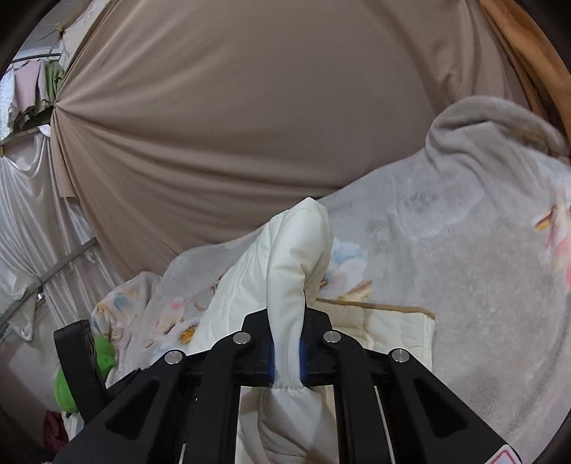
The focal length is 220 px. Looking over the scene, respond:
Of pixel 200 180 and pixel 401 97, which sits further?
pixel 200 180

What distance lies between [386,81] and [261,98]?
0.923ft

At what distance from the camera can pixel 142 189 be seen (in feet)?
2.062

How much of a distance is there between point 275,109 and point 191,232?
499 millimetres

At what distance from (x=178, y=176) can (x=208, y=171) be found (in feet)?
0.341

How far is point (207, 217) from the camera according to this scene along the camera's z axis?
660 mm

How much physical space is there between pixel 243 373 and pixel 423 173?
44.4 cm

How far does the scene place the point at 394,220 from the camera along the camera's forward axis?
1.100ft

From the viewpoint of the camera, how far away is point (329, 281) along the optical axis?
1.120 feet

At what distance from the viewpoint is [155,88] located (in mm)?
405

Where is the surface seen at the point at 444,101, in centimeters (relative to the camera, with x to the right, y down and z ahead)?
(34.2, -29.3, 30.9)

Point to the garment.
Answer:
(385, 321)

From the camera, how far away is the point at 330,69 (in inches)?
14.13

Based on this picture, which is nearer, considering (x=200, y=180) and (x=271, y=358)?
(x=271, y=358)

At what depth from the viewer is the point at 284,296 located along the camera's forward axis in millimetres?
95

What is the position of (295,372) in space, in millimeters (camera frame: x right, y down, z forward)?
(4, 53, 76)

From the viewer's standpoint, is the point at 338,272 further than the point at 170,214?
No

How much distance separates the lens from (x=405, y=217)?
32.2 cm
